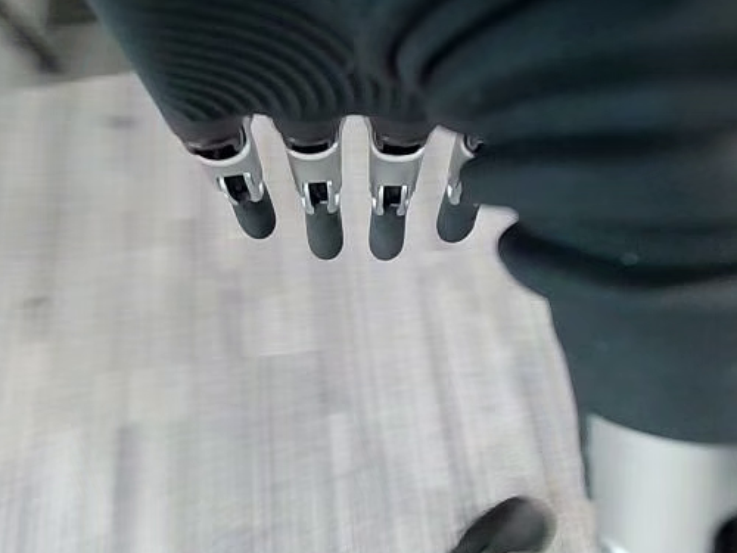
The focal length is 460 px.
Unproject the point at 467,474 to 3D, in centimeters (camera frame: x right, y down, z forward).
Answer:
(11.6, 23.0, 52.0)

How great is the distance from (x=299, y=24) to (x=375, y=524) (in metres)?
0.541

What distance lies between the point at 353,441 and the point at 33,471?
39.1cm

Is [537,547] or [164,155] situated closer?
[537,547]

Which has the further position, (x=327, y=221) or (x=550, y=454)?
(x=550, y=454)

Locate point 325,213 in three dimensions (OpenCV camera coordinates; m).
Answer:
(-0.016, -0.023, 0.173)

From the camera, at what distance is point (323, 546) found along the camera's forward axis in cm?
49.7

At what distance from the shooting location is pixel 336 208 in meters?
0.173

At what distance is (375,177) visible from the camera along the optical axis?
0.150 metres

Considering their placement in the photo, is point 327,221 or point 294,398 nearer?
point 327,221

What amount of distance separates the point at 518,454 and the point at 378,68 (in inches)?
21.36

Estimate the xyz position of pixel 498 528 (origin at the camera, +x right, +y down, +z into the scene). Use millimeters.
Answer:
(145, 280, 492)

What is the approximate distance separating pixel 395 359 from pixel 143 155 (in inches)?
19.84

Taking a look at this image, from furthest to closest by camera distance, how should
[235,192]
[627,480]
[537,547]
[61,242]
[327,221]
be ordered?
[61,242], [537,547], [327,221], [235,192], [627,480]

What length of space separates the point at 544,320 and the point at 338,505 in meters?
0.341

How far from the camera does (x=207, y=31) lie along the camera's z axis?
0.225 ft

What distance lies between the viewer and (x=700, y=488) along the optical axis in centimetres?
8.3

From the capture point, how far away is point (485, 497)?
1.670 ft

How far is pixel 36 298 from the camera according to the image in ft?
2.086

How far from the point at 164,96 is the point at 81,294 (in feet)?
2.166

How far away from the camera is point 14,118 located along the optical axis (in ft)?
2.524

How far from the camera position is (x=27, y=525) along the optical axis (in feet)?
1.692

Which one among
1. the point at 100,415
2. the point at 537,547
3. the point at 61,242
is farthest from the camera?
the point at 61,242
